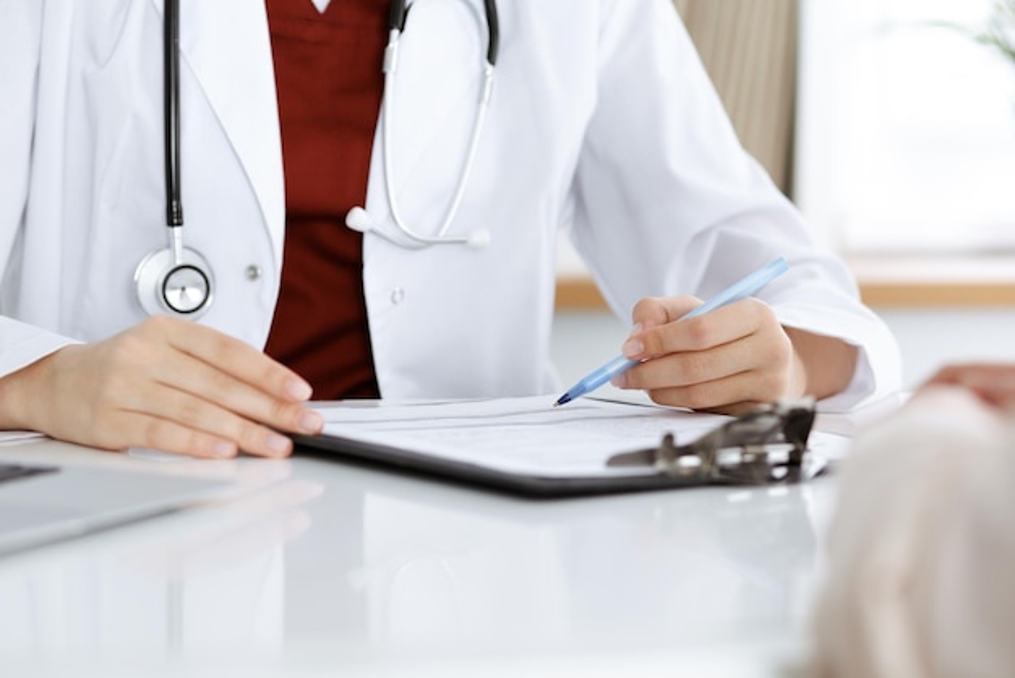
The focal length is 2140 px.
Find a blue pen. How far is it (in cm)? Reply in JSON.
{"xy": [706, 307], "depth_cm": 112.4}
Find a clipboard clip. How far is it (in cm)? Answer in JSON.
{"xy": [738, 448], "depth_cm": 91.4}
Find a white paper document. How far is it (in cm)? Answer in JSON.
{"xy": [527, 430], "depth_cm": 101.7}
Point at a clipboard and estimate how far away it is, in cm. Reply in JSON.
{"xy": [576, 446], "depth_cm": 96.2}
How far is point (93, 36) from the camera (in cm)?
132.9
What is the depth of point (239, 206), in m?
1.32
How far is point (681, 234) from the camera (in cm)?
142.8
